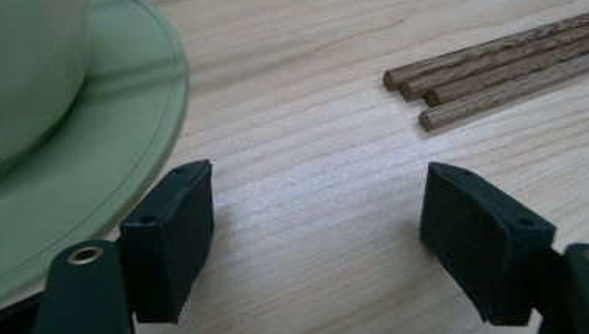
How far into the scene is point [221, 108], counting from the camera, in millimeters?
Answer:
128 millimeters
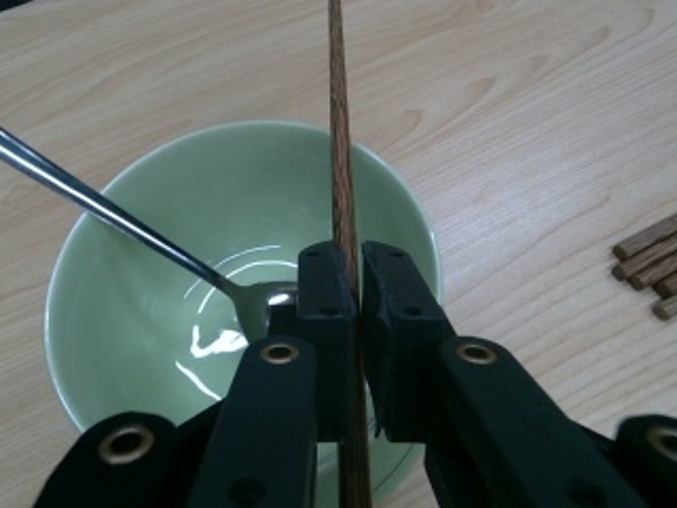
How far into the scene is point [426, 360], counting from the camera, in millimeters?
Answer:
79 millimeters
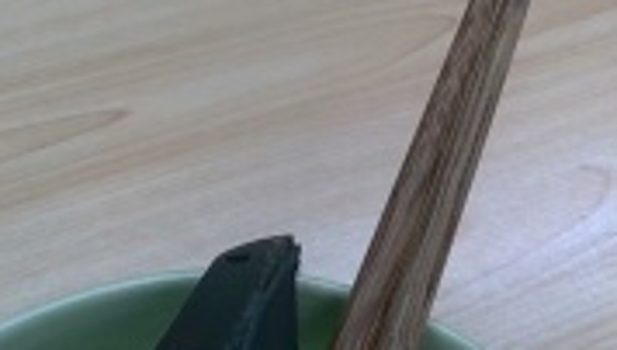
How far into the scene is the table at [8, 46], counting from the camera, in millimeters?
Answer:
222 millimeters
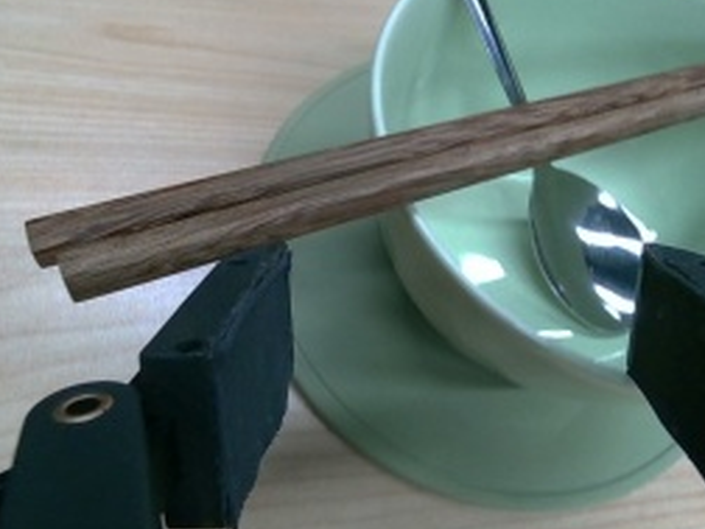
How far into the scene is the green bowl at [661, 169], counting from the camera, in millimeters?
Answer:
183 millimeters
